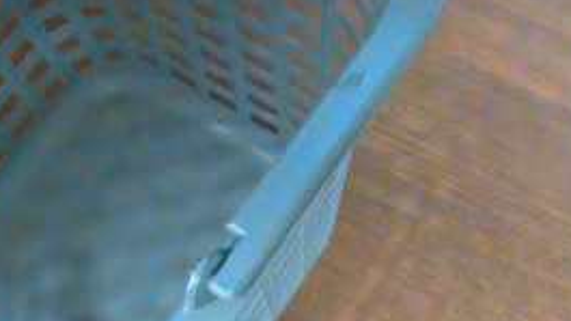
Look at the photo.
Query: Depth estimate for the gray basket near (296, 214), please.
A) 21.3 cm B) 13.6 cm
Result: A)
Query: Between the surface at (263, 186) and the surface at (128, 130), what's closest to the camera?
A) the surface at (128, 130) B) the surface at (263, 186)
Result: B)
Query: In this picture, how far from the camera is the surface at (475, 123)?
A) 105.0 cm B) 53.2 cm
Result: B)
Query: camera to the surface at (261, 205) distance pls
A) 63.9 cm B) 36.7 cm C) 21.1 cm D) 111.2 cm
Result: C)
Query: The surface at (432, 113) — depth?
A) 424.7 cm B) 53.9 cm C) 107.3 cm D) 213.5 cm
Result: B)
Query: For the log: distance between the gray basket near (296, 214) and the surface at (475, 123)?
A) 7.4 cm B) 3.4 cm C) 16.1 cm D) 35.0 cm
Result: D)
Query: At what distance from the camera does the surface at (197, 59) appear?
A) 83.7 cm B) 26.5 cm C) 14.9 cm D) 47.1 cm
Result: D)
